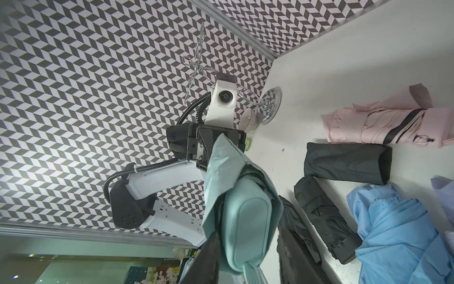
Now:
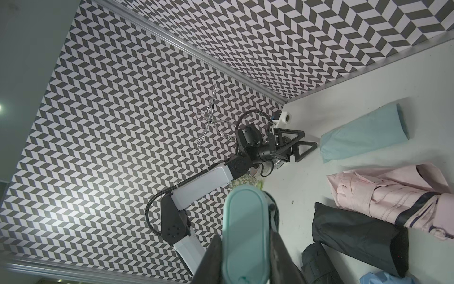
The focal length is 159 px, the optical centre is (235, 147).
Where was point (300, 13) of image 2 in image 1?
out of view
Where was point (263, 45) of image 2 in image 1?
out of view
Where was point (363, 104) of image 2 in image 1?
[358, 46]
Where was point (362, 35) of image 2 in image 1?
out of view
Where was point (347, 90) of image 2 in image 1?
[343, 36]
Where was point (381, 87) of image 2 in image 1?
[377, 27]
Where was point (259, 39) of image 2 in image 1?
out of view
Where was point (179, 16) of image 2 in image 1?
out of view
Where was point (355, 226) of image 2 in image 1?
[346, 153]
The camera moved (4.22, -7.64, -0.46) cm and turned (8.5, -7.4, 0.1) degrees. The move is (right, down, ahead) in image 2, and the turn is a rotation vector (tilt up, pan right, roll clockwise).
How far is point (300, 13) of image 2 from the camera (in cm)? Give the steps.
In image 1: out of view, so can't triangulate
Depth by eye ≈ 35.9 cm
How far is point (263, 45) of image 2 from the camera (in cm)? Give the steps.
In image 1: out of view, so can't triangulate
Depth by eye ≈ 49.7 cm
